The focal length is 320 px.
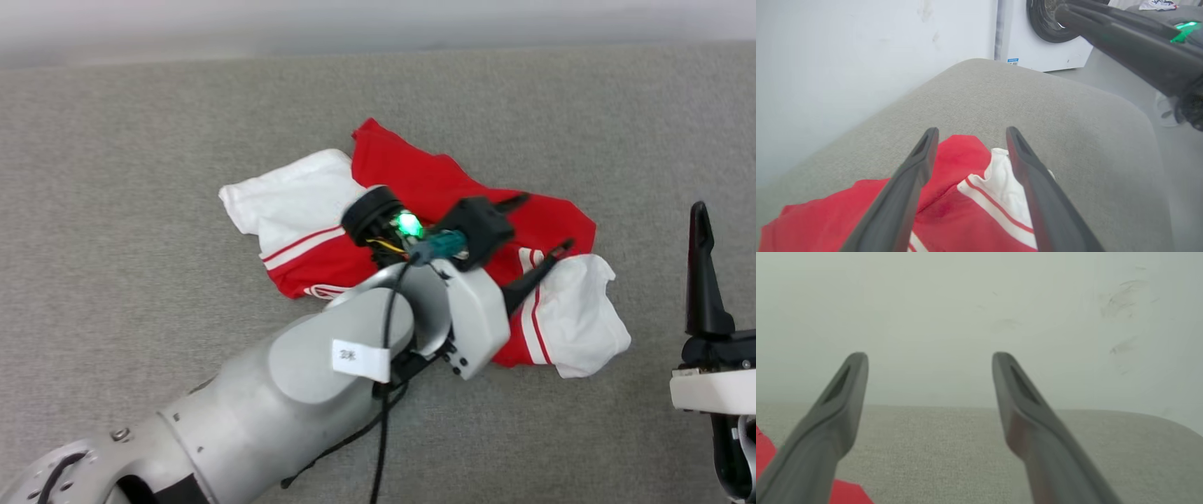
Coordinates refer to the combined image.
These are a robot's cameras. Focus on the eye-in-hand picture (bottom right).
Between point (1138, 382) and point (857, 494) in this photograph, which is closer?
point (857, 494)

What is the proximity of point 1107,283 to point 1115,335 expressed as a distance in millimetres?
99

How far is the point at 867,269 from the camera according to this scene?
51.4 cm

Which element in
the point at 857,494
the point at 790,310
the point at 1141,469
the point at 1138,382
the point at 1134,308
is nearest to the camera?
the point at 857,494

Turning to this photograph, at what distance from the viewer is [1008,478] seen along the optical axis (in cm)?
32.1

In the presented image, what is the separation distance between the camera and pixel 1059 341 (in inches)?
23.92

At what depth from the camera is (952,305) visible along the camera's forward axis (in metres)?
0.56

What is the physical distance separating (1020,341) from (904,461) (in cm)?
35.2

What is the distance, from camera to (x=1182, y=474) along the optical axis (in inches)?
14.02

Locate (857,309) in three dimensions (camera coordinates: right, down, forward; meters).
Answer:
(-0.224, -0.125, 0.542)

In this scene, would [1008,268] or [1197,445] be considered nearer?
[1197,445]

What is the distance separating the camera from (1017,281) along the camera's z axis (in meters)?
0.55

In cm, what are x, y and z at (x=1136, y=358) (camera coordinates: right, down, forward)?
(29.0, -3.9, 63.7)

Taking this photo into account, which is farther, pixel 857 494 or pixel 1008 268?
pixel 1008 268

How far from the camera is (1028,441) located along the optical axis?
0.266 ft

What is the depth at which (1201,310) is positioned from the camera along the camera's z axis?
0.61 m

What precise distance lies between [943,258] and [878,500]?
39.7 cm

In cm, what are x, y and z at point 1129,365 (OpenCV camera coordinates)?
(27.9, -2.7, 64.2)

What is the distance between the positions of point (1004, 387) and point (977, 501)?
0.739 ft

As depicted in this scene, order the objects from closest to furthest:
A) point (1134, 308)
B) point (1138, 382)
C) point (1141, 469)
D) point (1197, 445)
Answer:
point (1141, 469) → point (1197, 445) → point (1134, 308) → point (1138, 382)

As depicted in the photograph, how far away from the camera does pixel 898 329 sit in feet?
1.86

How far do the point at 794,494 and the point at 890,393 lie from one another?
58.2 cm

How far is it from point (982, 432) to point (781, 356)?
446mm
